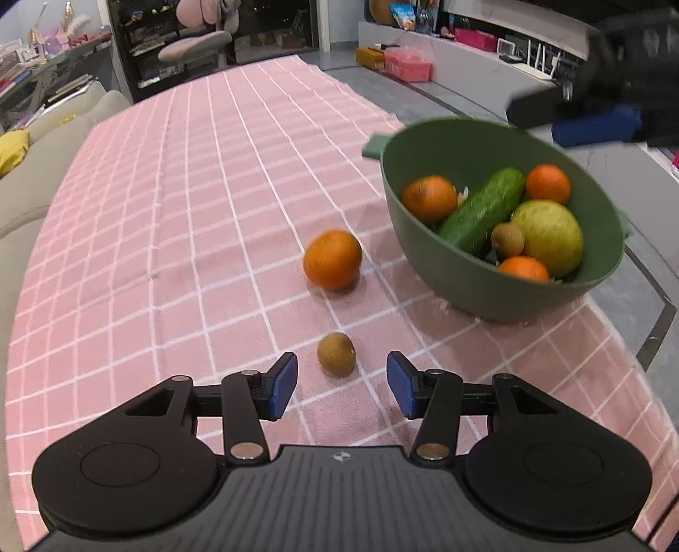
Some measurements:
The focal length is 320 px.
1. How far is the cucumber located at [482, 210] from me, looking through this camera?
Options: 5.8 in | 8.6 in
8.6 in
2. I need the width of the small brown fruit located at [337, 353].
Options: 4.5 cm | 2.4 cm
2.4 cm
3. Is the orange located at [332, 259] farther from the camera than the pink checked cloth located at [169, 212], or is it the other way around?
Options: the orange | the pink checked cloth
the pink checked cloth
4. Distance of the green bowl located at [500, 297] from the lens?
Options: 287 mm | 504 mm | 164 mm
164 mm
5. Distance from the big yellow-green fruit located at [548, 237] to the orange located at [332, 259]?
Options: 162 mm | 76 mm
162 mm
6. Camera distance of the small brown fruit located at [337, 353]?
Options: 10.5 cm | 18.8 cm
18.8 cm
